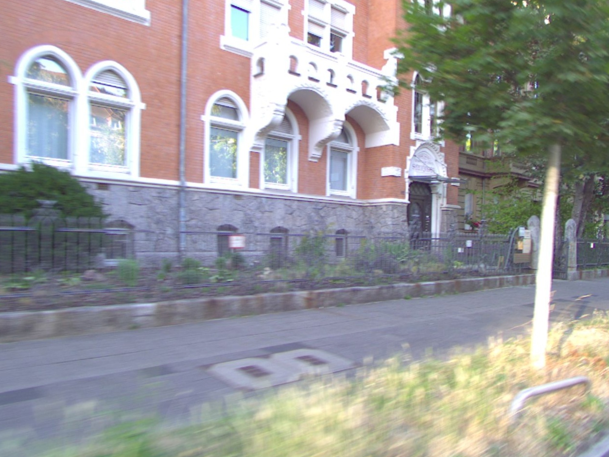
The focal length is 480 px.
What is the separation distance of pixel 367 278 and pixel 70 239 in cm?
595

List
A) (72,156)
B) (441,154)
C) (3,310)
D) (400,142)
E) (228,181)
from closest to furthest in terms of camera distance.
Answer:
(3,310), (72,156), (228,181), (400,142), (441,154)

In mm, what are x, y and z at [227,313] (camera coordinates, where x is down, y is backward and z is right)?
(1224, -7148, -1153)

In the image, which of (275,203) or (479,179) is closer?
(275,203)

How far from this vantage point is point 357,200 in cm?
1795

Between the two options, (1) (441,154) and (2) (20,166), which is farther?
(1) (441,154)

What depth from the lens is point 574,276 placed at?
16.3 m

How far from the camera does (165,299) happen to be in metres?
6.55

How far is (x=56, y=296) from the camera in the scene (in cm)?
599

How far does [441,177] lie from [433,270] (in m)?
6.53

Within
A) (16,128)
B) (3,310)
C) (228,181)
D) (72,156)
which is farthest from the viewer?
(228,181)

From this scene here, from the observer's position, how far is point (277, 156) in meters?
16.1

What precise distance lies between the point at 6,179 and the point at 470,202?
20205mm

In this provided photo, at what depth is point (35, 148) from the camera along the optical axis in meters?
11.2

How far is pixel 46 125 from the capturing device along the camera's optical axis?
1134cm

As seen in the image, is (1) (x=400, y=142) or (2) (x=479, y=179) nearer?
(1) (x=400, y=142)

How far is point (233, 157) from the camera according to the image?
14916 mm

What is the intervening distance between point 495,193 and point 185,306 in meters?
17.4

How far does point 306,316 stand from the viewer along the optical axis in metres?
7.48

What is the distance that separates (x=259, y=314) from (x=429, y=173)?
12269mm

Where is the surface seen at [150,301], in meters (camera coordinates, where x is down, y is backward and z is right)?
(0.95, -6.44, -2.09)

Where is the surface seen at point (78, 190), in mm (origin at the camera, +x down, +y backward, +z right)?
(-715, -9340, -4462)

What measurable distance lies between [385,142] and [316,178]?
3.05 meters
